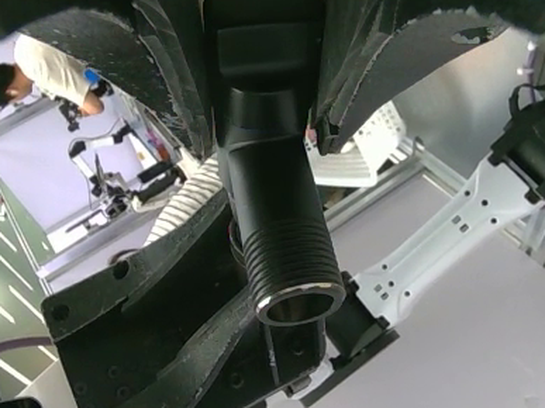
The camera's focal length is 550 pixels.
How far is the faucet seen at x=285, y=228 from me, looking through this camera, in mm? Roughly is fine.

133

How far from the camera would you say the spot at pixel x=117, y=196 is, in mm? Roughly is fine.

3260

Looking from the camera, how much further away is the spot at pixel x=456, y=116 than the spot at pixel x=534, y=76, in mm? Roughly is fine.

155

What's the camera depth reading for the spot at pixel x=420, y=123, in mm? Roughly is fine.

860

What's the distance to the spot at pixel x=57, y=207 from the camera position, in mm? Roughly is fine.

3853

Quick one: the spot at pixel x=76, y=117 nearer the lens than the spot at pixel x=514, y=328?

No

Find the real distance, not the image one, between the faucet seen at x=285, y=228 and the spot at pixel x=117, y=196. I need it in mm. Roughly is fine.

3262

